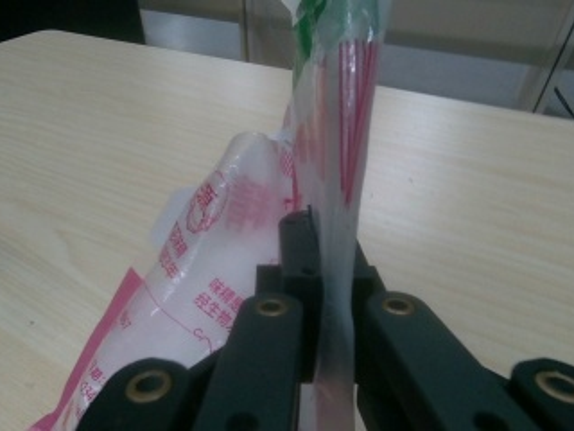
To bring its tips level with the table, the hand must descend 110 mm.
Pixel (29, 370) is 0 mm above the table.
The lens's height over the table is 189 mm.
